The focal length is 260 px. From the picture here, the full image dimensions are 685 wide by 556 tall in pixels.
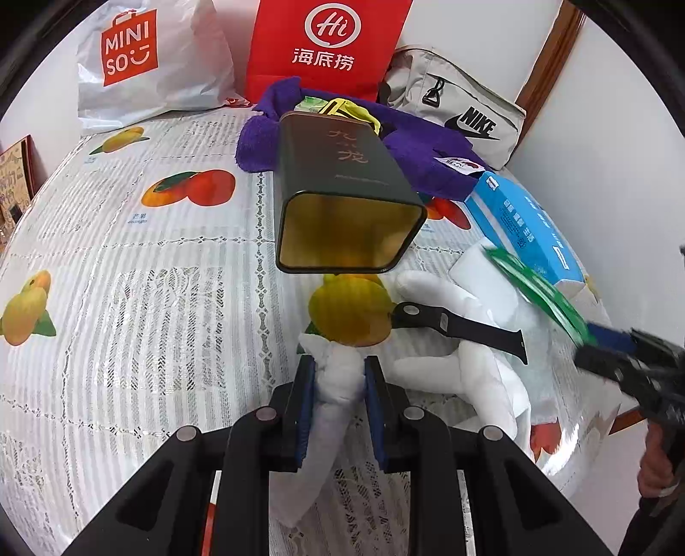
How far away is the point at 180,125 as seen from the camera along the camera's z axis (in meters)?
0.237

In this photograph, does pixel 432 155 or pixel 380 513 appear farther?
pixel 432 155

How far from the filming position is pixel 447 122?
0.381 metres

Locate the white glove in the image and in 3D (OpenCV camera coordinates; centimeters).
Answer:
[433, 367], at (5.1, 3.8, 13.2)

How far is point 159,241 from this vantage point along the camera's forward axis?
0.146m

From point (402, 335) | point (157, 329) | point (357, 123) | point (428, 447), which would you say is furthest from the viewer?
point (357, 123)

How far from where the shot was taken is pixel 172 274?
13.7 centimetres

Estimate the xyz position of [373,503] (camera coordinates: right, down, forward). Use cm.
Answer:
(1.7, 10.0, 9.8)

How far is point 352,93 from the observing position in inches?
13.64

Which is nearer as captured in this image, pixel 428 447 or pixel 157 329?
pixel 428 447

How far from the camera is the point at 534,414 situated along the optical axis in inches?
5.78

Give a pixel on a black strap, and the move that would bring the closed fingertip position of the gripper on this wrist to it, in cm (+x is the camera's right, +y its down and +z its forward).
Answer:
(458, 327), offset (7.5, -1.6, 2.1)

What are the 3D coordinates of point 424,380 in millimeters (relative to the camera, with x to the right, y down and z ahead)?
(46, 44, 130)

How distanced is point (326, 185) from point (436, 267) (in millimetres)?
125

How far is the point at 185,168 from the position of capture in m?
0.192

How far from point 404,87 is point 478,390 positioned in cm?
49.2

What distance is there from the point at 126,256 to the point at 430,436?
19.3cm

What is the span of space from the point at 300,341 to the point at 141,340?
0.089m

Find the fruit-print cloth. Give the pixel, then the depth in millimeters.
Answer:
(128, 265), 129 millimeters

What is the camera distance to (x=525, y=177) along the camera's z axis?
0.583 meters
